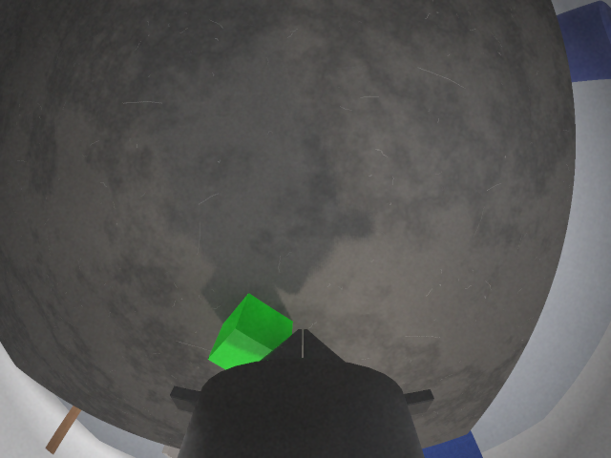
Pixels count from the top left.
Relative to the camera, the block at (249,334) sits at a depth of 0.111 metres.
The distance between the lens and the surface at (246,136) is 0.112 metres.
The camera is separated from the surface at (222,316) by 0.144 metres.
